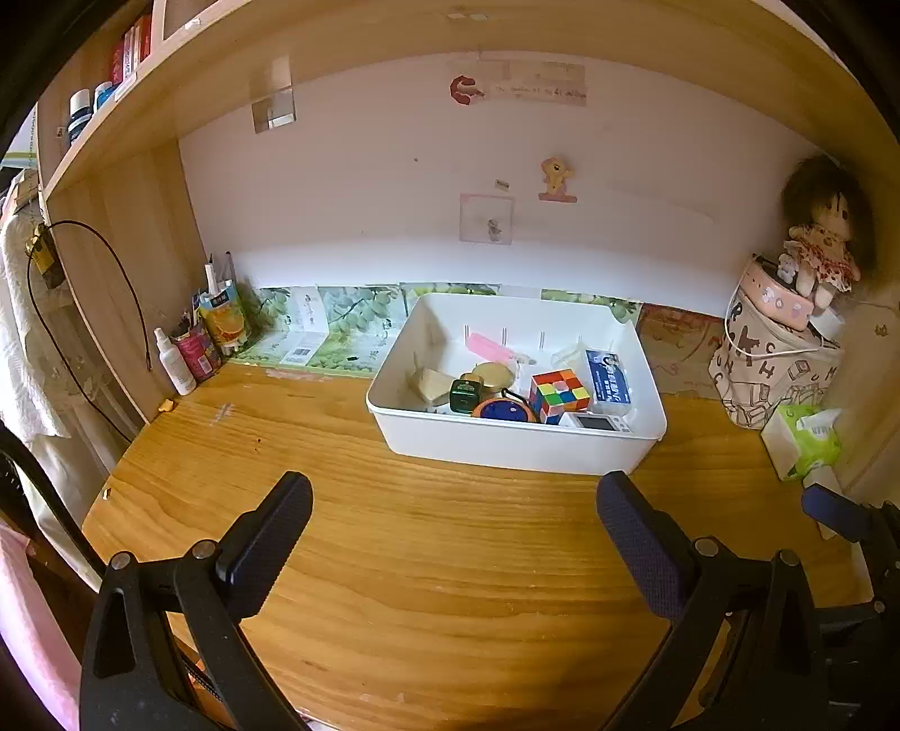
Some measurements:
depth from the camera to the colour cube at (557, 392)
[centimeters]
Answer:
38.2 centimeters.
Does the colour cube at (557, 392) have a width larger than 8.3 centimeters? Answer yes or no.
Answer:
No.
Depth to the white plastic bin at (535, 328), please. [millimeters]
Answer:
507 millimeters.
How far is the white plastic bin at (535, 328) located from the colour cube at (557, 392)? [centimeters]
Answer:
15.4 centimeters.
